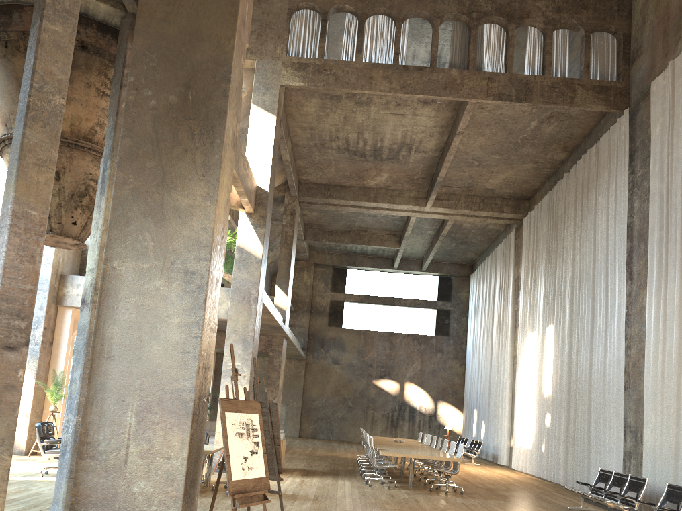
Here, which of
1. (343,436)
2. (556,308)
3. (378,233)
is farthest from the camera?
(343,436)

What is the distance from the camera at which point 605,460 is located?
1237 centimetres

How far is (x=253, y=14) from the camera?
14.6 metres

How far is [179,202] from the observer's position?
20.3ft

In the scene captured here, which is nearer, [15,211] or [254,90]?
[15,211]

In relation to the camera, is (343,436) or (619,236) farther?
(343,436)

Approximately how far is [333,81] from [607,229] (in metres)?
7.16

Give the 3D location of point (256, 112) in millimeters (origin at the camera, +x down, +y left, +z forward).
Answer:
(-3218, 1928, 14015)

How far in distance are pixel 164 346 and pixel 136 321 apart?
1.28 ft

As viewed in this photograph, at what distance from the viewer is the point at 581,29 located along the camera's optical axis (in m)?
14.6

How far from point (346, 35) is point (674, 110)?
7.41 m

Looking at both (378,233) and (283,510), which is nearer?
(283,510)

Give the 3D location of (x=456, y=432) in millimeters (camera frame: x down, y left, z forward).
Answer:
(8650, -5693, 28173)

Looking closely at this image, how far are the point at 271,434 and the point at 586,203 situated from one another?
36.7 feet

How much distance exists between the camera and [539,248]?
18.8 m

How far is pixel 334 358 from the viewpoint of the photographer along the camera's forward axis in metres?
29.1

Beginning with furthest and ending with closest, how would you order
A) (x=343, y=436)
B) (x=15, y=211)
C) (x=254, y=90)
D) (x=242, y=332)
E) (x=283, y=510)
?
(x=343, y=436), (x=254, y=90), (x=242, y=332), (x=283, y=510), (x=15, y=211)

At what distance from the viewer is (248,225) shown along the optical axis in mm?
13327

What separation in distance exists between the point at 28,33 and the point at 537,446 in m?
15.4

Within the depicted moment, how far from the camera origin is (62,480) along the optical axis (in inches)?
258

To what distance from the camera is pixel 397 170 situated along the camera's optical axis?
64.6 ft

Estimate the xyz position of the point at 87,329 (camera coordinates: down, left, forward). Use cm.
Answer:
(88, 302, 696)

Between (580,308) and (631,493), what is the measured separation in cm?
606
